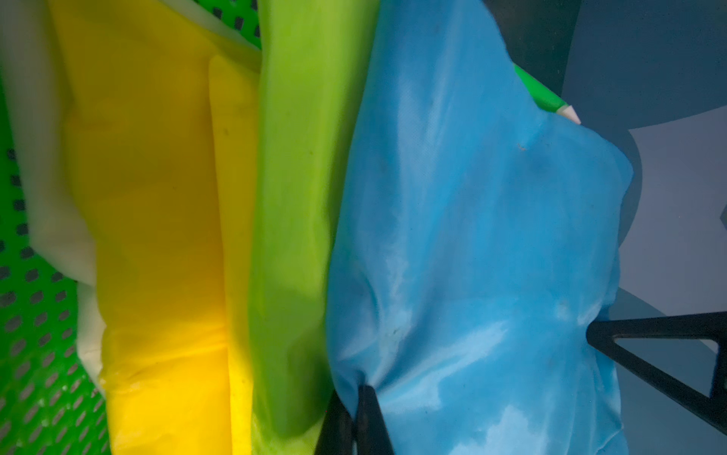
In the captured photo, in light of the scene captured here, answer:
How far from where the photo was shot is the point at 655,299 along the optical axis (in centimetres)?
36.2

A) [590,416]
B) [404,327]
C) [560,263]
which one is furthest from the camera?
[590,416]

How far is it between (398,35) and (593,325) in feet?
0.652

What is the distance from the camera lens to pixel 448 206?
0.093 meters

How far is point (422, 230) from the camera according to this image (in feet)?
0.283

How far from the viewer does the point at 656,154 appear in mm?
346

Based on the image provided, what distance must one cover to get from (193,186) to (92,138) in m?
0.030

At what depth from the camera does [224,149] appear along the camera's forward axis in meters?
0.093

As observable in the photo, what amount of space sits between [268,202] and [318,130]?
2.4 centimetres

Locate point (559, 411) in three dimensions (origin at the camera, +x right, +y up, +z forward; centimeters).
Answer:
(11.4, -9.4, 14.4)

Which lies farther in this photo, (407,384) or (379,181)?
(407,384)

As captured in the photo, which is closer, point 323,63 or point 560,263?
point 323,63

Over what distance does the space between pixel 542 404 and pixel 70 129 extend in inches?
9.01

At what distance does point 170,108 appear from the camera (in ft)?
0.297

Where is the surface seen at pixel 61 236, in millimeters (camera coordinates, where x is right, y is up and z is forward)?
(-103, -1, 87)

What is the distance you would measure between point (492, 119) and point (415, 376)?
0.095 m

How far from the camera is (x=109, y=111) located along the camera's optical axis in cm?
8.2

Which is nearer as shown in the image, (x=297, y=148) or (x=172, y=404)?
(x=297, y=148)

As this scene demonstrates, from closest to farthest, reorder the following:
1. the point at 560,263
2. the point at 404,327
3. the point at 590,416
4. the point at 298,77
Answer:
the point at 298,77, the point at 404,327, the point at 560,263, the point at 590,416

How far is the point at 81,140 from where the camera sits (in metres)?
0.080

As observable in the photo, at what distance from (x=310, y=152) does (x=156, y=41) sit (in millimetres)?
65

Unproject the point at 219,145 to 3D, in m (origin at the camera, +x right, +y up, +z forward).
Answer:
(-0.052, 0.030, 0.093)

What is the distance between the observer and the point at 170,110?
9.1 centimetres
